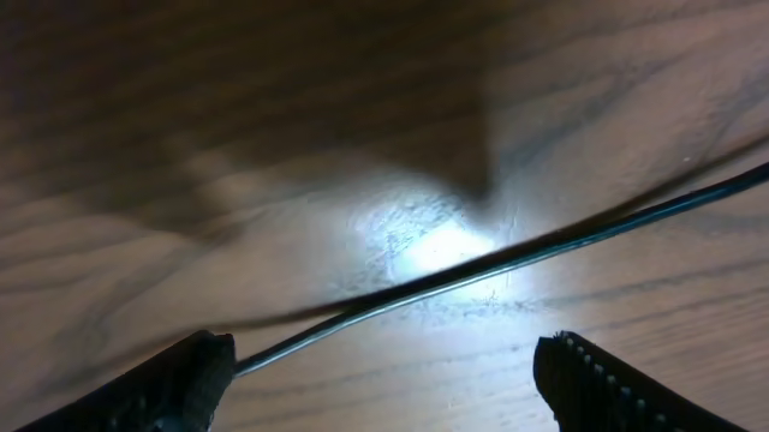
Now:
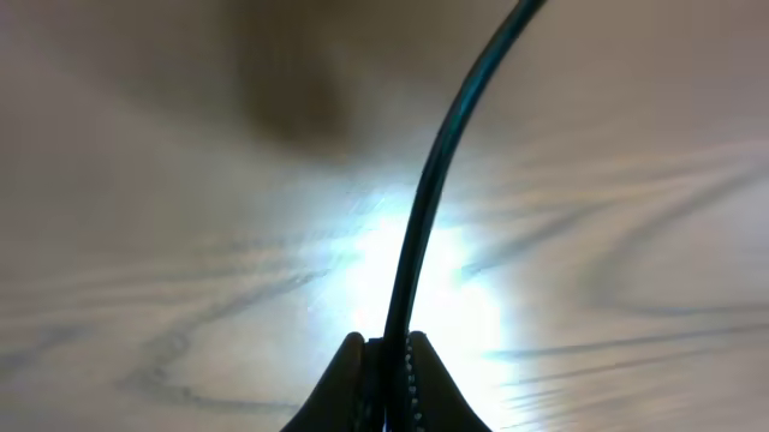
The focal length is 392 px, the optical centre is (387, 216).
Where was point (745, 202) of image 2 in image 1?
out of view
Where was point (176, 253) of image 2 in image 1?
[56, 231]
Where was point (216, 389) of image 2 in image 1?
hidden
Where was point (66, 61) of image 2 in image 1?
out of view
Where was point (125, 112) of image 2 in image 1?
out of view
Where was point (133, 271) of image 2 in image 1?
[15, 260]
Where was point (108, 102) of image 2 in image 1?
out of view
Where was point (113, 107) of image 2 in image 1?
out of view
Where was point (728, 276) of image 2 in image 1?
out of view
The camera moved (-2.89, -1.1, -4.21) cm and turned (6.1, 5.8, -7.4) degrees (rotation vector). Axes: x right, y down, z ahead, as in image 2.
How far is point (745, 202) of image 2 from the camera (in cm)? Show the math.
Match in image 1: out of view, so can't triangulate
Depth by eye ≈ 15.7 cm
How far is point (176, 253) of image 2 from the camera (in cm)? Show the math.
Match in image 1: (56, 231)
Lens distortion: small
With the camera's turn undone = (56, 231) rotated by (-6.1, -5.8, 7.4) degrees = (-22, 226)
Disparity in x = -22 - 176 = -198 px
Pixels from centre = -22 - 387 = -409 px
Depth = (focal length × move right - pixels from centre × move ahead) / disparity = (392 × (-2.89) - (-409) × (-4.21)) / (-198) = (-1132.88 - 1721.89) / (-198) = -2854.77 / (-198) = 14.4 cm
